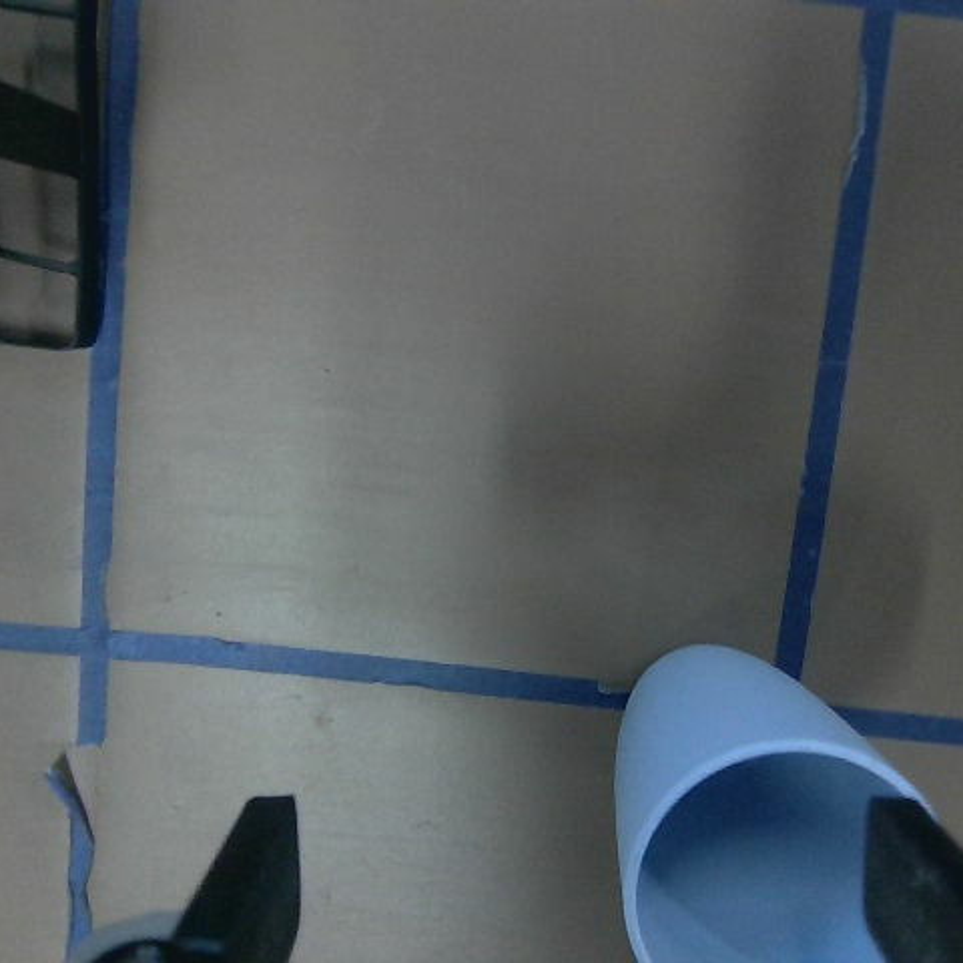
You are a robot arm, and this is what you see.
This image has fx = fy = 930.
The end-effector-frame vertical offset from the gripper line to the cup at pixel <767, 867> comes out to 7.5 cm down.
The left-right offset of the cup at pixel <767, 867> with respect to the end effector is 6.9 cm right.
